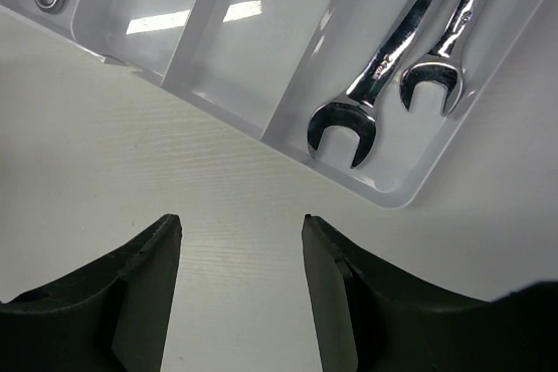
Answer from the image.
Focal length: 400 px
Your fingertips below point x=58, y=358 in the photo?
no
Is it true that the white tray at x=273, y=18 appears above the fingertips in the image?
yes
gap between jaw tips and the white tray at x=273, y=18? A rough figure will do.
roughly 18 centimeters
